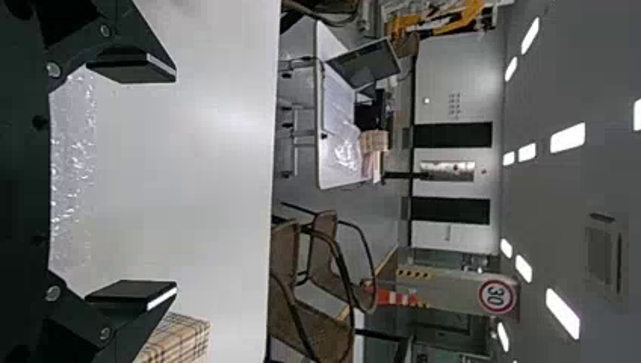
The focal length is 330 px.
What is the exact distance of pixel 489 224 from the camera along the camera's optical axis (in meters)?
9.485

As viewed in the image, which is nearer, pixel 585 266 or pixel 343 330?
pixel 343 330

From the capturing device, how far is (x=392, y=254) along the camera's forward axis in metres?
7.796

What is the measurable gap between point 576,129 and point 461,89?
542.3 centimetres

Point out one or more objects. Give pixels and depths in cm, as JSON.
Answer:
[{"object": "plaid box", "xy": [177, 341], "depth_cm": 27.6}, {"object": "white table", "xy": [219, 174], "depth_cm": 50.3}]

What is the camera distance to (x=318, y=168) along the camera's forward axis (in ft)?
3.835

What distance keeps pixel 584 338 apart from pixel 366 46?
4611 millimetres

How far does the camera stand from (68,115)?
0.998 ft

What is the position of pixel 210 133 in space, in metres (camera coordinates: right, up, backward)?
(-0.169, 0.068, -0.483)

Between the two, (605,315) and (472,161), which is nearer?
(605,315)

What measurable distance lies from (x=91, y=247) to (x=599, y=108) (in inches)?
190.71

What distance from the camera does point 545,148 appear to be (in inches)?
221.08

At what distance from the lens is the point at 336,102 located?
1.282 meters

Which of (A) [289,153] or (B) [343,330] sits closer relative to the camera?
(B) [343,330]

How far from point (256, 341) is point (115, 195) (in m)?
0.385

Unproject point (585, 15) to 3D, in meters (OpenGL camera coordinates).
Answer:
(3.341, 2.110, -4.187)

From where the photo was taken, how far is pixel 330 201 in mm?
3602

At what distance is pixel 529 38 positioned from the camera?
672.0 cm
